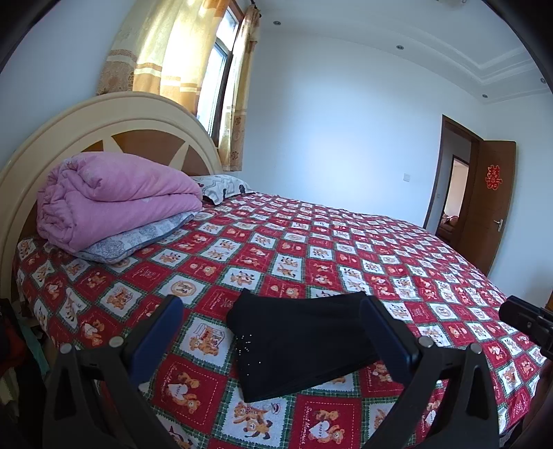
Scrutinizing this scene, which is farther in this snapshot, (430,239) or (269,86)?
(269,86)

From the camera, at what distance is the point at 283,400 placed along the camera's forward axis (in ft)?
0.71

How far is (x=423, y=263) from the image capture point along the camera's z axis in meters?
0.71

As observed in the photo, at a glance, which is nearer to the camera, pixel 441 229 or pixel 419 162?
pixel 419 162

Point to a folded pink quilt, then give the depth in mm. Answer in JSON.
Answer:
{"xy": [114, 197], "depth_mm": 386}

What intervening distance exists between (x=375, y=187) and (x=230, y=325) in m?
2.47

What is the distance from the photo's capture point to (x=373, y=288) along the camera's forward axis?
1.705ft

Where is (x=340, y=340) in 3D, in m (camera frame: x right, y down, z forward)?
(0.110, 0.162, 0.288)

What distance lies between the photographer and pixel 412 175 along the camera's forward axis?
2.11 m

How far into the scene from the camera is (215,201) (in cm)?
100.4

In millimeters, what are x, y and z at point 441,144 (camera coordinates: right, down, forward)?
(2218, -1185, 1876)

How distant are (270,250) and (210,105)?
1.62 m

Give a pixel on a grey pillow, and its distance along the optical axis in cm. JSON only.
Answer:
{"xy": [138, 238], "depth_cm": 46.2}

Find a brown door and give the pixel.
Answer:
(490, 203)

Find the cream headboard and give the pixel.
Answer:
[103, 114]

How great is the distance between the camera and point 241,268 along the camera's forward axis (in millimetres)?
499

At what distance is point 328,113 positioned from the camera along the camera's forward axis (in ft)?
6.78

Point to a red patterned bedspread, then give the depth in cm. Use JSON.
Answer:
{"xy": [345, 248], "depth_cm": 74.6}

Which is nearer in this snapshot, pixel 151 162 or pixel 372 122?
pixel 151 162

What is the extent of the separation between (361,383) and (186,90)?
4.967 feet

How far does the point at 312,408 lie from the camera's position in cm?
20.6

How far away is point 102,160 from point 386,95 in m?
2.78
